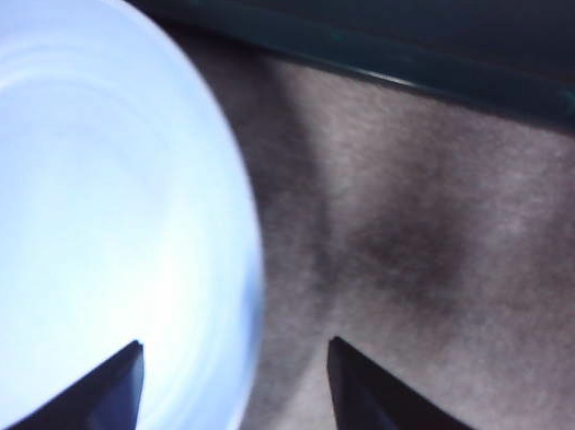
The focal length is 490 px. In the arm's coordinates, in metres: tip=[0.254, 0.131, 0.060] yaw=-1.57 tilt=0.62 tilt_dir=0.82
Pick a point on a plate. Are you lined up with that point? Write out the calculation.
Plate: pixel (67, 212)
Where the gripper would land if lowered vertically: (287, 334)
Offset right in the picture ≈ -0.084 m
Offset up in the picture ≈ 0.040 m
Picture right, in the arm's axes = (cos(yaw), sin(yaw)) = (cos(-1.57), sin(-1.57)) = (0.001, -1.000)
Picture up, in the arm's axes = (-sin(yaw), cos(yaw)) = (1.000, 0.001)
Move = offset right × picture right + offset up × picture up = -0.084 × (0.001, -1.000) + 0.040 × (1.000, 0.001) = (0.040, 0.084) m
New position = tip + move = (0.254, 0.131) + (0.040, 0.084) = (0.294, 0.215) m
Distance to move = √(0.040² + 0.084²) = 0.093 m
Lined up (within 0.02 m)? 0.093 ≥ 0.02, so no
